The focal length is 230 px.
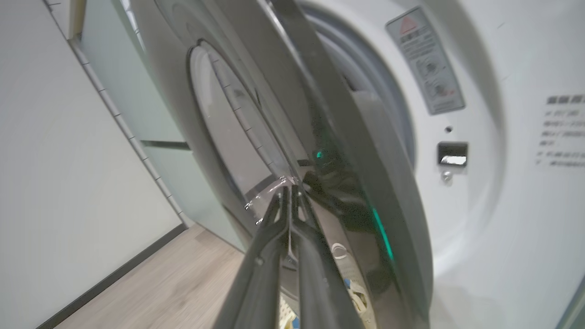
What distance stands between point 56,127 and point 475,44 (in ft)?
4.291

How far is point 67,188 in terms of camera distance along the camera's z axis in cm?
91.6

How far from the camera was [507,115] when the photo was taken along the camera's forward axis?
12.6 centimetres

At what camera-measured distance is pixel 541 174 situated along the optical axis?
0.130 metres

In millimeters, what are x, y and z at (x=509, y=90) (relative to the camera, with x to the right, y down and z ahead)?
(122, -41, 120)

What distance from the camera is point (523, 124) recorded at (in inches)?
4.85

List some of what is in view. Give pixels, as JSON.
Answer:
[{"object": "washing machine", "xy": [479, 206]}]

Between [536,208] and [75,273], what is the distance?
1.476 metres

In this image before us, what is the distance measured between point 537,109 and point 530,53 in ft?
0.102

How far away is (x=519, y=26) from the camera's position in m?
0.106

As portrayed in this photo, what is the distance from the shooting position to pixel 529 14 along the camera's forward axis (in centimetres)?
10.2

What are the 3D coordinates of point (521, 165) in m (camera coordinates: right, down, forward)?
(0.146, 0.001, 0.136)

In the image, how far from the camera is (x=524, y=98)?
4.62 inches

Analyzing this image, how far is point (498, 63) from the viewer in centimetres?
11.7
